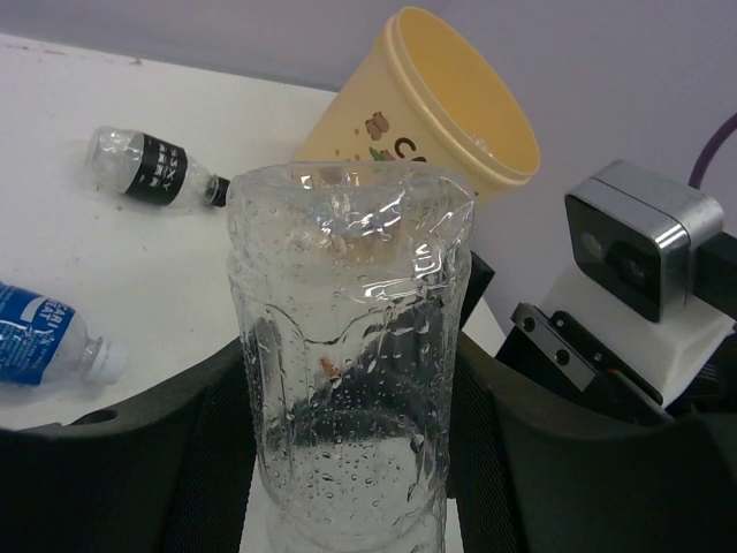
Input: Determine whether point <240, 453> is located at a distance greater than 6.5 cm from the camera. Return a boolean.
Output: true
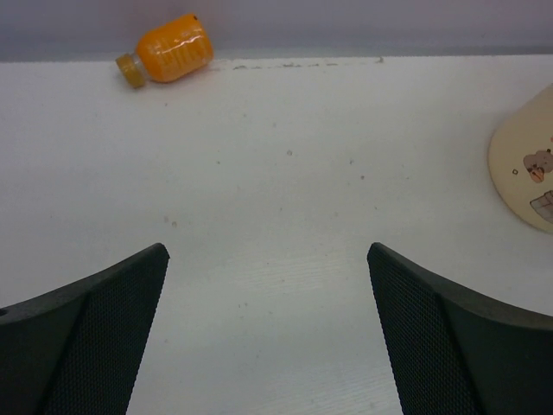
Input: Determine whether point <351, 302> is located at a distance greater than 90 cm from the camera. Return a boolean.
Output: false
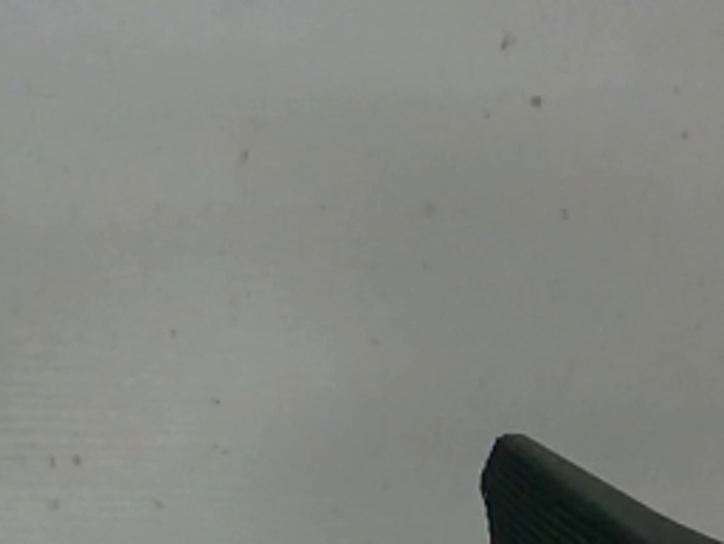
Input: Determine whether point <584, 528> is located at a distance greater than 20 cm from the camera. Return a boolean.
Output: false
